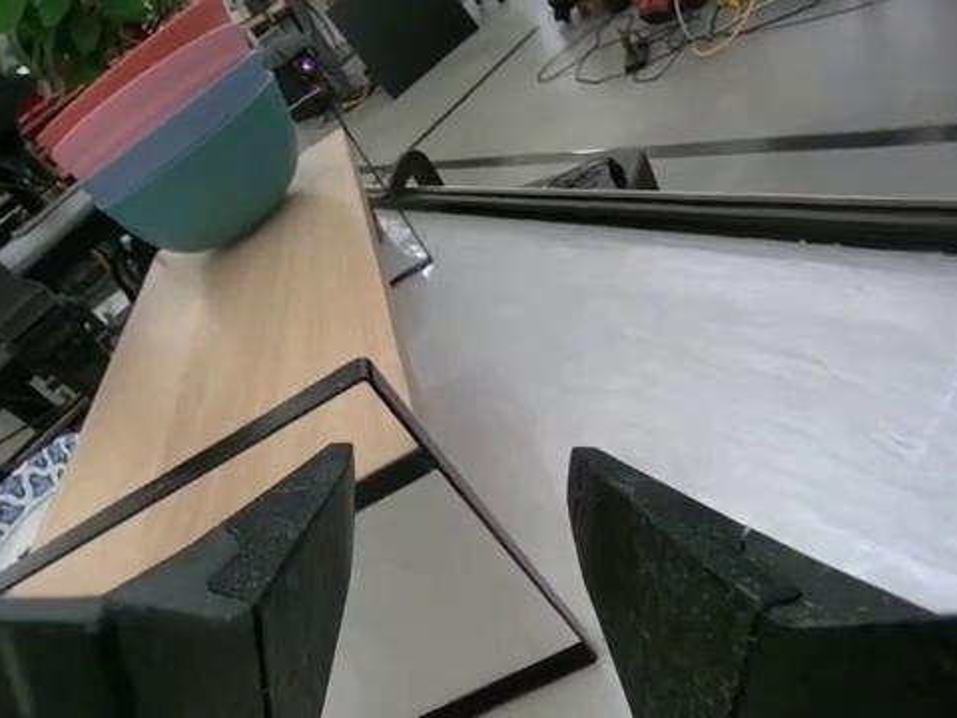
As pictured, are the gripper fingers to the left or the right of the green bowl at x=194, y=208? Right.
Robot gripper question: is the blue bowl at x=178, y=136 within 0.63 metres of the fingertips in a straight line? Yes.
